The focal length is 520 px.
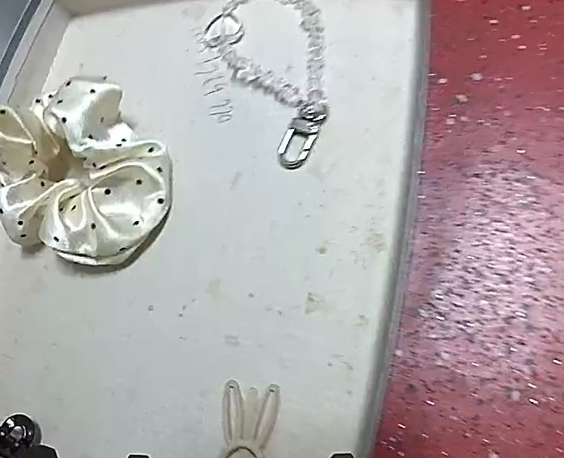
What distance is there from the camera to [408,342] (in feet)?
0.592

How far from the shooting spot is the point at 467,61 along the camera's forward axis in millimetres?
211

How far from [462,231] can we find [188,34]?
0.162 m

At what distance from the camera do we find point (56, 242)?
20.0 centimetres

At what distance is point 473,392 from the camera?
17.0cm

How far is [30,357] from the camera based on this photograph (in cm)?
21.4

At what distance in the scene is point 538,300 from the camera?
17.4 centimetres

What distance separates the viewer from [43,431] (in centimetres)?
20.1

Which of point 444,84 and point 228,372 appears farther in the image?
point 444,84

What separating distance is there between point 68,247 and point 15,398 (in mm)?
81

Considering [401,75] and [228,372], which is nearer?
[228,372]

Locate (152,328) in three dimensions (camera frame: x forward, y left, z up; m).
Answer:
(0.202, 0.052, -0.040)

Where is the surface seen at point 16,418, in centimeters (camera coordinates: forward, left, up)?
(19.9, 12.0, -8.2)

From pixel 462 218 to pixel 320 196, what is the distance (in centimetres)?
5.6

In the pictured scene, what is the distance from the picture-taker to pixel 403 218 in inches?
7.54

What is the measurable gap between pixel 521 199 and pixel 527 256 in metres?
0.023

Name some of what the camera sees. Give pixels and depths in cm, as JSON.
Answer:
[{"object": "cream polka-dot scrunchie", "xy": [75, 172], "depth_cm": 21.9}, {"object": "shallow white tray", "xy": [409, 172], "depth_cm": 19.1}, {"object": "purple heart", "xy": [2, 439], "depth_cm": 18.8}, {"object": "metal clasp", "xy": [293, 54], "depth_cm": 22.7}, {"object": "beige rabbit hair clip", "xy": [245, 453], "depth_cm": 17.8}]

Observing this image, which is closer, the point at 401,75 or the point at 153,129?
the point at 401,75
